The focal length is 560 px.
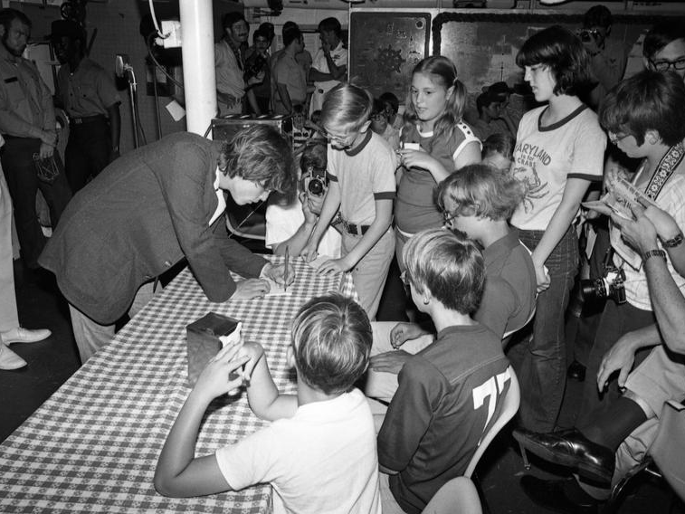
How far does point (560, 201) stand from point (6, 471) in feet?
7.12

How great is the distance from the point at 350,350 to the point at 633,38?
711 cm

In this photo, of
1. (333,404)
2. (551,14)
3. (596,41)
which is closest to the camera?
(333,404)

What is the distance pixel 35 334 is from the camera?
3.63 m

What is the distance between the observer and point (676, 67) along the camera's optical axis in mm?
3179

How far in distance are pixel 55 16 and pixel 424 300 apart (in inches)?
224

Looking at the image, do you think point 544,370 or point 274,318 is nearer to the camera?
point 274,318

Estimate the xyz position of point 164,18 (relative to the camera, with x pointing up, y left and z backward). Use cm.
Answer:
(207, 155, -485)

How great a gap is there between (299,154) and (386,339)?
4.74 feet

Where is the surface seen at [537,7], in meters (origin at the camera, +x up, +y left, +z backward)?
(3.03, -2.36, -6.84)

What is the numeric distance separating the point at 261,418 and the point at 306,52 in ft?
22.5

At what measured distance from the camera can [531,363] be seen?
2.67 m

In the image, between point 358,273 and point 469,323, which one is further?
point 358,273

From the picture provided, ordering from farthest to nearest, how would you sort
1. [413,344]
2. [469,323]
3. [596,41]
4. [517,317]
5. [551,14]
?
[551,14] > [596,41] > [413,344] > [517,317] > [469,323]

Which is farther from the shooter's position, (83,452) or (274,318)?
(274,318)

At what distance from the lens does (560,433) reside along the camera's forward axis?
206 cm

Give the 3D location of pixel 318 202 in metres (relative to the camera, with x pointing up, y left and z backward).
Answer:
(0.29, 0.13, -3.01)

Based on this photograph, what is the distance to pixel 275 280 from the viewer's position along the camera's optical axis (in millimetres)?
2383

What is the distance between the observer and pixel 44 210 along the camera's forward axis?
5.39 metres

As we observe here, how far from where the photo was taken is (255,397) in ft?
4.75

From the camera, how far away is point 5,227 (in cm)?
333

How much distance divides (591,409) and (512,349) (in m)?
0.77

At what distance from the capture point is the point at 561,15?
6.71 meters
